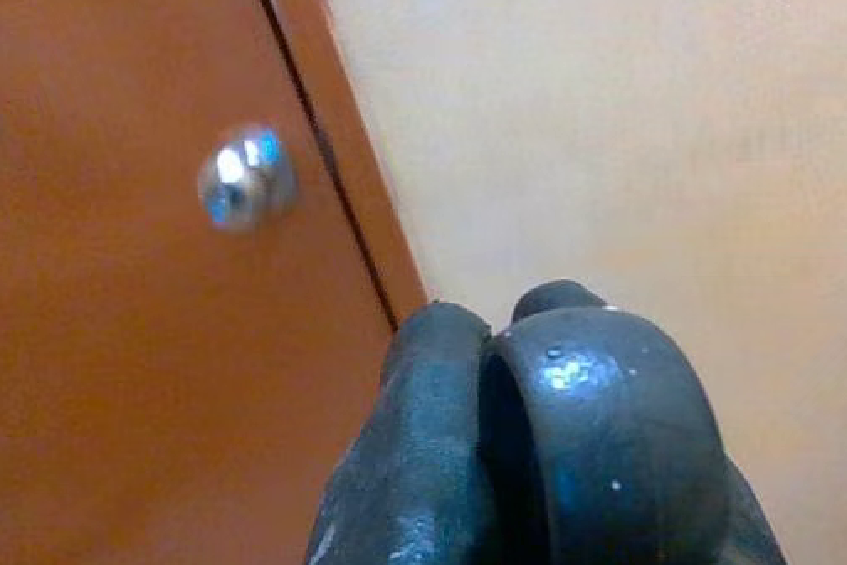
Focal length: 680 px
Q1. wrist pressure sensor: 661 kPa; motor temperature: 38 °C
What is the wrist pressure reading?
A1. The wrist pressure reading is 661 kPa.

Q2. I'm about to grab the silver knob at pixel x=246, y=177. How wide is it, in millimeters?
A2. 80

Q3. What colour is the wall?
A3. The wall is a pale cream colour.

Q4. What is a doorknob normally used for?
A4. It is used to open and close a door.

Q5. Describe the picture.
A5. A dark, shiny gripper is in front of a brown door with a rounded metal knob, next to a pale wall.

